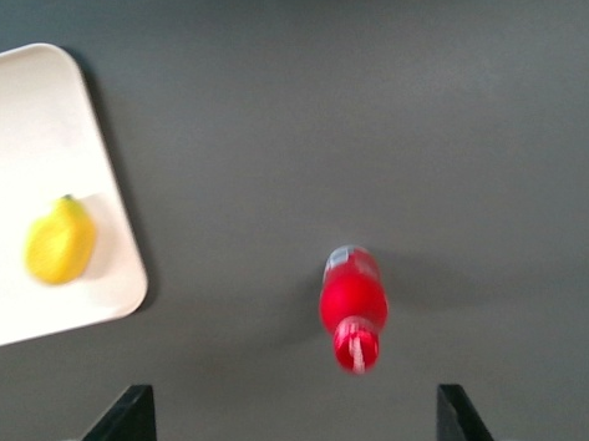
Input: So how far away from us is the surface at 108,289 in this picture? Answer in a sentence.
Output: Measured from the camera, the surface at 108,289 is 47.5 cm away.
Input: So how far away from us is the surface at 308,314 in this picture? Answer in a sentence.
Output: Measured from the camera, the surface at 308,314 is 46.4 cm away.
Input: So how far away from us is the surface at 59,52 in this picture? Answer in a sentence.
Output: Measured from the camera, the surface at 59,52 is 44.4 cm away.
Input: So how far away from us is the surface at 80,201 in this picture? Answer in a sentence.
Output: Measured from the camera, the surface at 80,201 is 46.4 cm away.
Input: So how far away from us is the surface at 105,280 in this picture? Answer in a sentence.
Output: Measured from the camera, the surface at 105,280 is 47.4 cm away.
Input: So how far away from us is the surface at 62,51 in this picture? Answer in a sentence.
Output: Measured from the camera, the surface at 62,51 is 44.1 cm away.
Input: what depth is the surface at 442,213 at
Answer in a sentence.
Output: Seen from the camera, the surface at 442,213 lies at a depth of 44.0 cm.
Input: Tell me how far it is between the surface at 442,213 and the surface at 80,201. Answer in a sentence.
Output: Going straight from the surface at 442,213 to the surface at 80,201 covers 34.1 cm.
